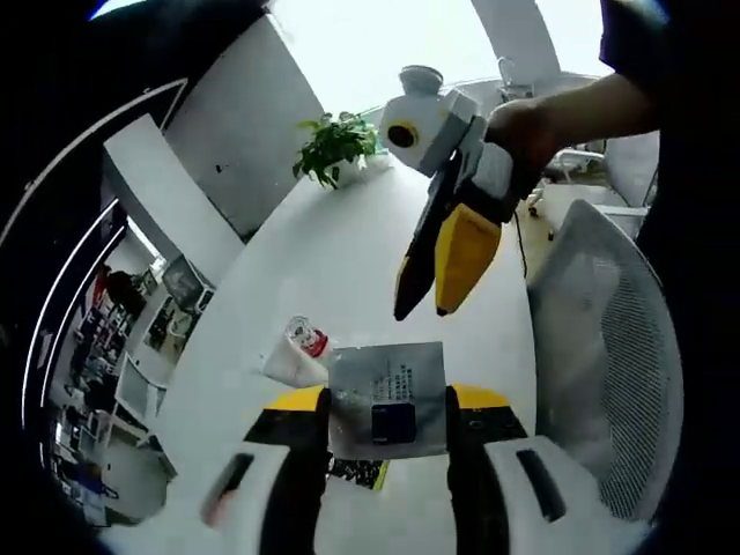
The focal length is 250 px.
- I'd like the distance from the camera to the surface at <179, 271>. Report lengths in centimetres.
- 161.2 cm
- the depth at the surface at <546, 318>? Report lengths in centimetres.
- 31.6 cm
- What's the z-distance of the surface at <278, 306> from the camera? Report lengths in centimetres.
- 65.6 cm
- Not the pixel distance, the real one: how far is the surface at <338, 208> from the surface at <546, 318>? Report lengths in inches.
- 31.6 in
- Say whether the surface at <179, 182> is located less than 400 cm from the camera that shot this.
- Yes
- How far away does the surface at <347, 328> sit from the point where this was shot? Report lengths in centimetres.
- 49.3 cm
